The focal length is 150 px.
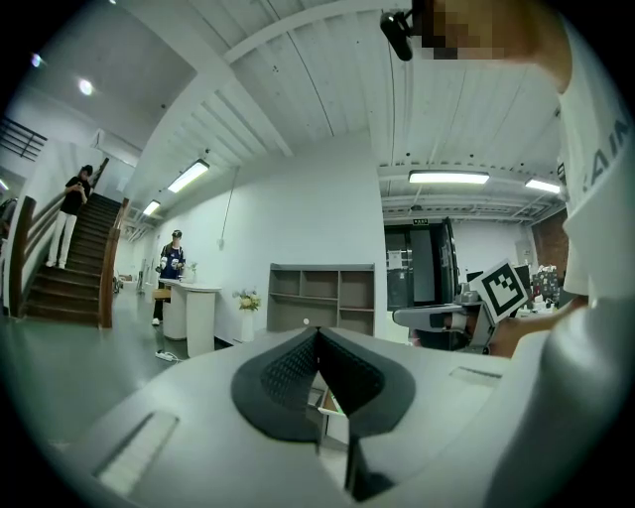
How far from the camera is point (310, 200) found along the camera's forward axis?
1430 millimetres

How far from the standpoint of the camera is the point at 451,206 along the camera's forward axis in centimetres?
255.3

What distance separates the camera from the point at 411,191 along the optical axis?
239.1cm

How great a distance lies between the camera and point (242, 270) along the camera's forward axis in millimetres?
1568

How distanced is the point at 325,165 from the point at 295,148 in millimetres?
586

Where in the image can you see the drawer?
(335, 405)

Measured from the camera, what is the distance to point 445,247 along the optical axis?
2.65 meters

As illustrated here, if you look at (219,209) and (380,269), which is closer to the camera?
(380,269)

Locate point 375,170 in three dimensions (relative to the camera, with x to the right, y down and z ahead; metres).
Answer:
(0.560, -0.789, 1.260)

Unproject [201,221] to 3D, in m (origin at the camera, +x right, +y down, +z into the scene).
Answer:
(-1.929, -0.526, 2.128)

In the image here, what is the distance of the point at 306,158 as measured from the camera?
5.190ft

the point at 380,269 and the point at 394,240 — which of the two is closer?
the point at 380,269

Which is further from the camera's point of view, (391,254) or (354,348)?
(391,254)

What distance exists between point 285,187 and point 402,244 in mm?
3070

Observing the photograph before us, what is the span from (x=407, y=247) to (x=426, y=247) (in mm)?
489

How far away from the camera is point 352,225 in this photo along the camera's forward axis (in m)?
1.23

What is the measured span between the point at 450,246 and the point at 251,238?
358.2 centimetres

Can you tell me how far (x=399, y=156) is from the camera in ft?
5.57
